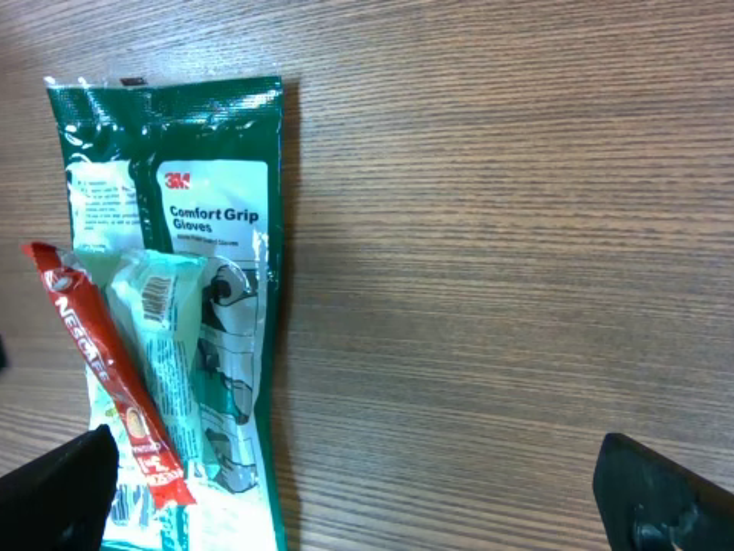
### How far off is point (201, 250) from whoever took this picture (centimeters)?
about 24.9 centimeters

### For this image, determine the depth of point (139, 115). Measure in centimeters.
about 25.4 centimeters

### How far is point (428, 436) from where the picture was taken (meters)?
about 0.248 meters

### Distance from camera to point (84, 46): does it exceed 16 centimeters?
yep

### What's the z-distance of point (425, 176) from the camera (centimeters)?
about 22.3 centimeters

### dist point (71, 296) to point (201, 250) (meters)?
about 0.064 meters

